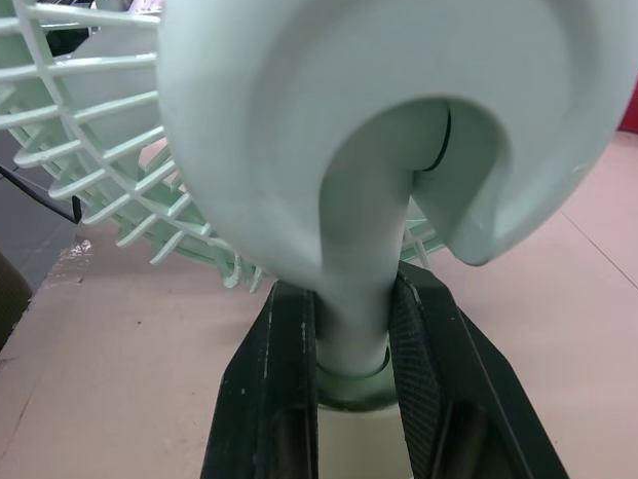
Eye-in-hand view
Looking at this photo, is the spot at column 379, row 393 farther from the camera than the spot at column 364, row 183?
yes
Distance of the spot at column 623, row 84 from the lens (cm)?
approx. 5.7 centimetres
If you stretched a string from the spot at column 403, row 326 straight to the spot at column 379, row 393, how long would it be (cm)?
approx. 2.9 centimetres
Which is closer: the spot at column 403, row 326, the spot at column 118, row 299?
the spot at column 403, row 326
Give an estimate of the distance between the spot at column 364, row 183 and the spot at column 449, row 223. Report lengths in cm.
approx. 1.6 centimetres
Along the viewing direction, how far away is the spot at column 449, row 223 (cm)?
approx. 6.5 centimetres
